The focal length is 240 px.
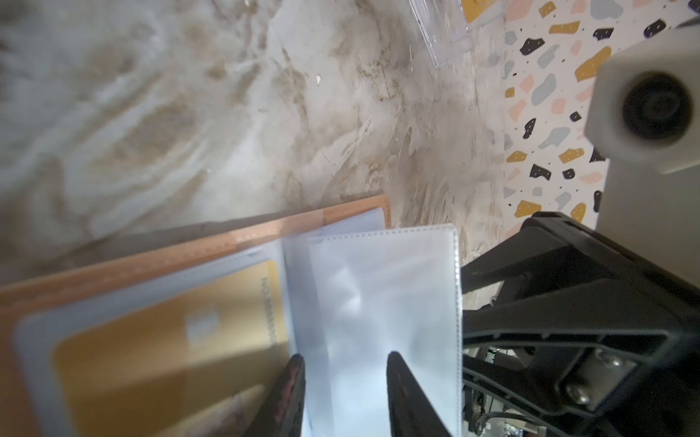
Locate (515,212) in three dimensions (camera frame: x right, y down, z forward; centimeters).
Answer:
(43.1, -3.6, 62.3)

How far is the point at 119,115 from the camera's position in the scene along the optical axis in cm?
6.1

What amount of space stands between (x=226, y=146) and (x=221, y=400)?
7.7cm

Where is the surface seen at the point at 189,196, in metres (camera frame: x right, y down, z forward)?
(-0.046, -0.009, 0.073)

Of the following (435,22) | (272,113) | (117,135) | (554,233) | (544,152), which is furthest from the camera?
(544,152)

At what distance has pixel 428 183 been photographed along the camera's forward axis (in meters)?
0.212

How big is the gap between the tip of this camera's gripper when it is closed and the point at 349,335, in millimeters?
14

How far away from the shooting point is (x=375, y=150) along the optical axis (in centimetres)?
14.8

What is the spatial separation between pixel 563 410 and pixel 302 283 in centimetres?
11.3

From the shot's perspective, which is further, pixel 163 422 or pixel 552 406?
pixel 552 406

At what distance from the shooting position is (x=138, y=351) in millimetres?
63

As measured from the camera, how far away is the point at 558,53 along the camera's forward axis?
53.8 cm

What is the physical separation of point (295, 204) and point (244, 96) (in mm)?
40

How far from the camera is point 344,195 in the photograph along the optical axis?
126 mm

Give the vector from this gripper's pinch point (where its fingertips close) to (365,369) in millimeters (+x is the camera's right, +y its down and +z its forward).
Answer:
(9, 9, 15)

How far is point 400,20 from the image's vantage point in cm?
16.8

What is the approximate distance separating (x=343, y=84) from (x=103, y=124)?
98mm

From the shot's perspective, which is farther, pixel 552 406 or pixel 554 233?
pixel 554 233

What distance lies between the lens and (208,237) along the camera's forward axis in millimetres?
77

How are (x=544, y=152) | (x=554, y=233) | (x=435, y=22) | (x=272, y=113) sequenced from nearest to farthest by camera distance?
(x=272, y=113) < (x=554, y=233) < (x=435, y=22) < (x=544, y=152)

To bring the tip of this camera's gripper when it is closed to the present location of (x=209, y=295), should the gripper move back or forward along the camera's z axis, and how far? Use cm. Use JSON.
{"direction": "back", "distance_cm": 1.9}

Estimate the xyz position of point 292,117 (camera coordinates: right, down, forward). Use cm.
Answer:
(-2.2, -4.2, 10.1)

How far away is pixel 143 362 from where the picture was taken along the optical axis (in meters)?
0.064

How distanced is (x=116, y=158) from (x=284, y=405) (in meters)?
0.075

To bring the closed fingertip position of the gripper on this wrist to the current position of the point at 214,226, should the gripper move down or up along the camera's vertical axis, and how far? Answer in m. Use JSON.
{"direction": "up", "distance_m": 0.051}

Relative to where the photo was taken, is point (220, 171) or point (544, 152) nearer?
point (220, 171)

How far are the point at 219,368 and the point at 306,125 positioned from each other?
0.091m
